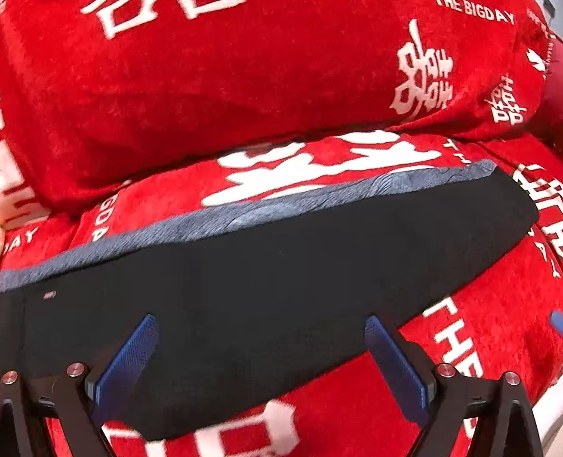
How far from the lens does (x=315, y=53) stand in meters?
0.31

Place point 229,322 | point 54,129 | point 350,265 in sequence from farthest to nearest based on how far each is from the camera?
point 54,129, point 350,265, point 229,322

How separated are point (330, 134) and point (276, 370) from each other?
1.203 feet

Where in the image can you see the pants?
(258, 272)

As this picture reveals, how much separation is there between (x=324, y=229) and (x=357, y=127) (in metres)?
0.26

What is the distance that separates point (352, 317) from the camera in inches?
7.99

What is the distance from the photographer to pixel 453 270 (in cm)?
22.1

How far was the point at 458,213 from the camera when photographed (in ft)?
0.91

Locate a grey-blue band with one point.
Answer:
(215, 221)

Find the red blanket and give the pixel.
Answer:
(503, 332)

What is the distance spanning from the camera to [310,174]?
35.2cm

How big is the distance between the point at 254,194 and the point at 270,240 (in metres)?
0.10

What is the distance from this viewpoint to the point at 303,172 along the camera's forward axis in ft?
1.17

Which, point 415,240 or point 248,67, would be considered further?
point 248,67

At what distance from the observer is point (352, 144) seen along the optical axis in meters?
0.41

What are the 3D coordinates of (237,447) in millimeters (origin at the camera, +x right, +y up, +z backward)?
(-31, -171, -153)

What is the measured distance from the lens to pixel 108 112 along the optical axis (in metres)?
0.28

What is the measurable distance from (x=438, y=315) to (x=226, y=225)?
23.3 cm

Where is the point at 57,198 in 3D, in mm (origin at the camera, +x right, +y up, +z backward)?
(-364, 54, -317)

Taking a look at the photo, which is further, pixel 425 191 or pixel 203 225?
pixel 425 191

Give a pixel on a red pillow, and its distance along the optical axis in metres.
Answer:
(237, 75), 0.300 metres
